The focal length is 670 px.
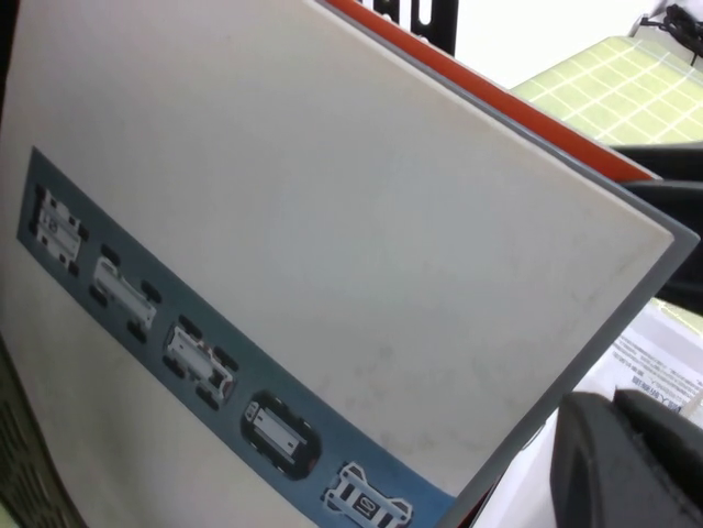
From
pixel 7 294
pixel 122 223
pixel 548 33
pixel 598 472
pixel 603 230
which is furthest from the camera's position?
pixel 548 33

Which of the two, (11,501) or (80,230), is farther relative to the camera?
(11,501)

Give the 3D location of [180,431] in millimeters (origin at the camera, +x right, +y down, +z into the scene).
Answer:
(-62, 59, 242)

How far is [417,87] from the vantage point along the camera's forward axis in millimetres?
164

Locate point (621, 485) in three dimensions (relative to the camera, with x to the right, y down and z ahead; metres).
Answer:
(0.031, 0.025, 0.079)

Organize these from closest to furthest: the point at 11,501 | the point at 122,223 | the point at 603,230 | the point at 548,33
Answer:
1. the point at 603,230
2. the point at 122,223
3. the point at 11,501
4. the point at 548,33

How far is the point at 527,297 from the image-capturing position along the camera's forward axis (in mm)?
165

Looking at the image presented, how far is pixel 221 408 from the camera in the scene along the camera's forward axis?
0.23 metres

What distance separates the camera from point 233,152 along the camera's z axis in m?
0.20

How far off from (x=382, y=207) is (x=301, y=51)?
0.05 metres

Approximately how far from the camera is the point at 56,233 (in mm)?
249

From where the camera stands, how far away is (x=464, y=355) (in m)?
0.18

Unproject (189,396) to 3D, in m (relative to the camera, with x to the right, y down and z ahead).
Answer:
(-0.057, 0.044, 0.234)

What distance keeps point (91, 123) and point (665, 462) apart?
0.20 meters

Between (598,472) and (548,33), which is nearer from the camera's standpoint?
(598,472)

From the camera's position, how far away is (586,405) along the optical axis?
10.4 cm

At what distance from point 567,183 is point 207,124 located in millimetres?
105

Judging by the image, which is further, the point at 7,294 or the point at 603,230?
the point at 7,294

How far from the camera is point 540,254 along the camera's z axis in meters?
0.16

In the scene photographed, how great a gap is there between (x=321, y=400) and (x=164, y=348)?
6.5 cm

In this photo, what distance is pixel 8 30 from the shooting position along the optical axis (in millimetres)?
234

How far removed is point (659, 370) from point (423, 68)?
0.23 m

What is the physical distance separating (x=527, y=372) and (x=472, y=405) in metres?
0.02
